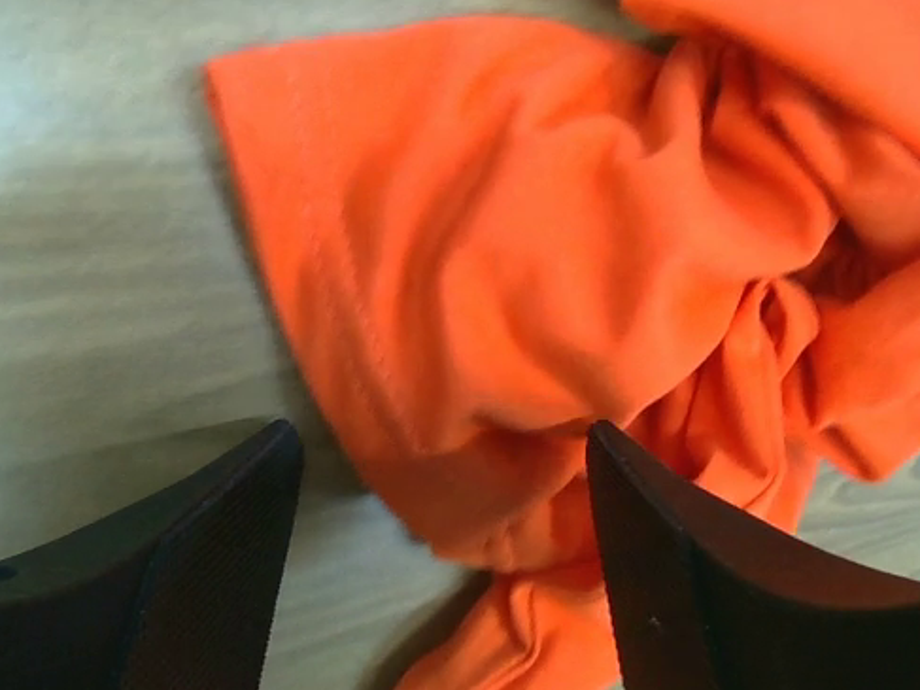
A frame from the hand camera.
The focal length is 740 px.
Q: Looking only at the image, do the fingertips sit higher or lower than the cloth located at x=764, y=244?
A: lower
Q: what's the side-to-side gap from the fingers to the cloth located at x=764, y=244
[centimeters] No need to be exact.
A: right by 6cm
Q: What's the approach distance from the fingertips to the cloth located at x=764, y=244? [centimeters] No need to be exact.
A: 3cm
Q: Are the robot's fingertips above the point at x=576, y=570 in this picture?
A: yes
